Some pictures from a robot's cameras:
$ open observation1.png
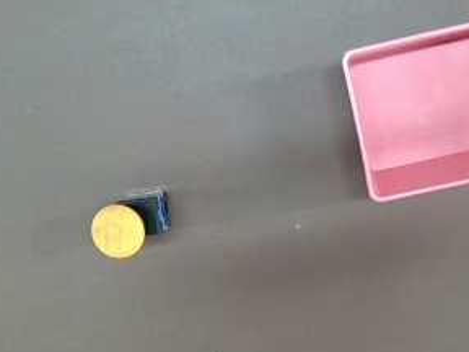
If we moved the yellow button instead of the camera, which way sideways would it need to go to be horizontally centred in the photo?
right
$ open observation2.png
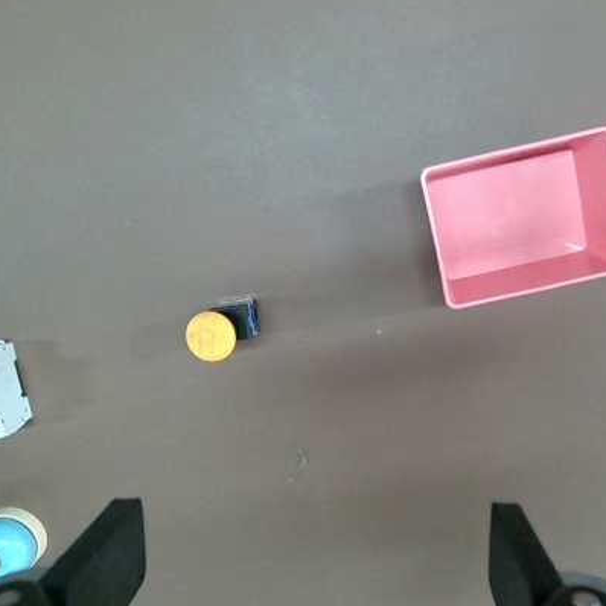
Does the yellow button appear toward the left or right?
left
